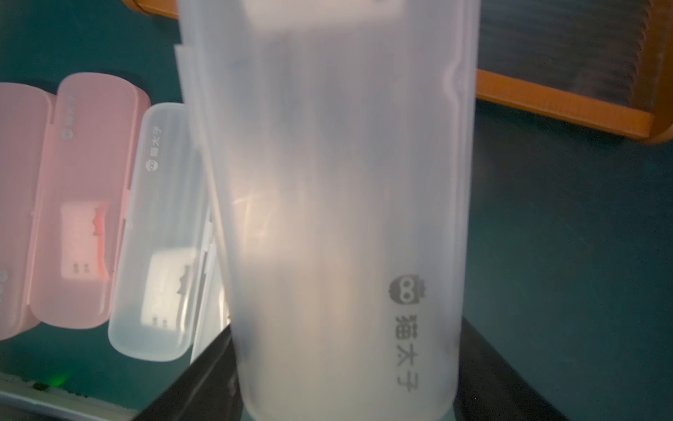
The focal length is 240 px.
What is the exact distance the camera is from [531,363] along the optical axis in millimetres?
234

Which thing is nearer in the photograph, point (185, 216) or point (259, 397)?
point (259, 397)

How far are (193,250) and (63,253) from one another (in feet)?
0.389

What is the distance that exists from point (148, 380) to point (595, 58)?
517 millimetres

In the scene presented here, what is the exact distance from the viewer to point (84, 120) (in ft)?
0.716

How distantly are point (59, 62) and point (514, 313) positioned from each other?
0.504m

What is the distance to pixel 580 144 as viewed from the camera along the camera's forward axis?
0.234 metres

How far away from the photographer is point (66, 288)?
8.80 inches

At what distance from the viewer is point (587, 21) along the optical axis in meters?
0.224

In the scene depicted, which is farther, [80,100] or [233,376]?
[80,100]

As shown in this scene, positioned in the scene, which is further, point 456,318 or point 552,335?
point 552,335

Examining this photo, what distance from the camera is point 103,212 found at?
0.221 meters

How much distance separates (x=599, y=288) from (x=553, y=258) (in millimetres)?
52

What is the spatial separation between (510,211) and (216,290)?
0.959ft

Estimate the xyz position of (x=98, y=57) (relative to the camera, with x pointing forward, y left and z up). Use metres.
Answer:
(0.232, 0.237, 0.142)

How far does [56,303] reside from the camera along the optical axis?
0.736ft

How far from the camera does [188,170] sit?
0.719 feet

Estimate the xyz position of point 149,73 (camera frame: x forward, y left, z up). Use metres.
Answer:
(0.232, 0.185, 0.127)

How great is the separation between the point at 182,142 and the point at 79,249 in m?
0.134

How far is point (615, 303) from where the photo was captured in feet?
0.768

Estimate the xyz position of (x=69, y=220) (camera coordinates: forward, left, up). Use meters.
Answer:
(0.222, 0.249, -0.009)
